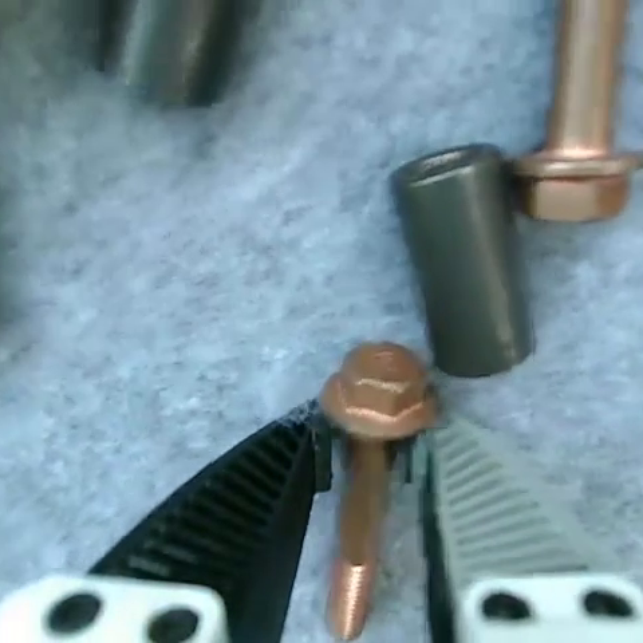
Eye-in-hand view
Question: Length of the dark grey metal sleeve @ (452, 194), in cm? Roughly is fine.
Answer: Looks like 4 cm.

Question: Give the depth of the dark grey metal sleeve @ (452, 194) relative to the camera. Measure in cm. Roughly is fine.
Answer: Roughly 8 cm.

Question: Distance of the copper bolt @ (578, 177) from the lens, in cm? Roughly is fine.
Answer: About 9 cm.

